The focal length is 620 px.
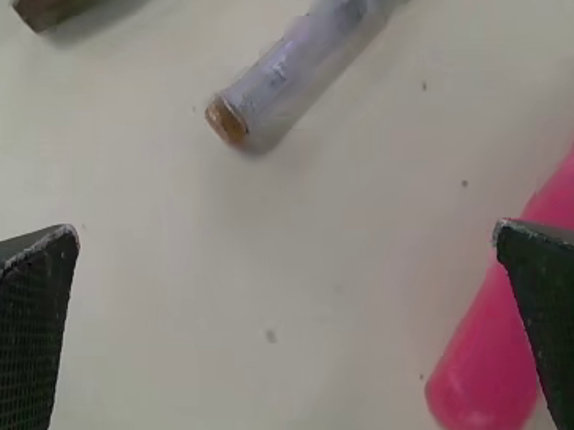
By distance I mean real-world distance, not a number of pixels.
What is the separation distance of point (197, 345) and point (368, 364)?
41 millimetres

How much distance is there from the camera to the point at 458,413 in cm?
12.8

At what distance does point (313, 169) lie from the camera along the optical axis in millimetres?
164

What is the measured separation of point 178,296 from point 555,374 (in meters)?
0.094

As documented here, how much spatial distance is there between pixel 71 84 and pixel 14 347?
0.126 metres

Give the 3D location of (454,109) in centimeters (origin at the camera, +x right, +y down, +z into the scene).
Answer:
(4.4, -2.8, 16.4)

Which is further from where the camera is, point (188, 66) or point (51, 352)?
point (188, 66)

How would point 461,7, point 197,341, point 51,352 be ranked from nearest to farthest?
point 51,352, point 197,341, point 461,7

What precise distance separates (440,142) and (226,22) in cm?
7.1

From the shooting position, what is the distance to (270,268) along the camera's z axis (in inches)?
6.18

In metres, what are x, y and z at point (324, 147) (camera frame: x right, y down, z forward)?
(0.009, -0.018, 0.165)

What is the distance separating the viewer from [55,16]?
0.183 m

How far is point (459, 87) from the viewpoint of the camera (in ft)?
0.545

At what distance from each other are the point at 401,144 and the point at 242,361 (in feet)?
0.226

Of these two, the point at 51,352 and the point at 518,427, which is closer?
the point at 51,352

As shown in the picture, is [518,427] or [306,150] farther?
[306,150]

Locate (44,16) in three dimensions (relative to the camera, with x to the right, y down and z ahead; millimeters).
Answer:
(-75, -61, 182)

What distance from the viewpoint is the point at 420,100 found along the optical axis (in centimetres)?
16.6

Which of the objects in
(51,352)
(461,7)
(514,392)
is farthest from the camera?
(461,7)

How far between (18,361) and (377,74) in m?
0.126

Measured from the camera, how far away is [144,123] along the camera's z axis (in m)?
0.173

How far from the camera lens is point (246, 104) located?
0.167 metres

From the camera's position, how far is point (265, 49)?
175 mm
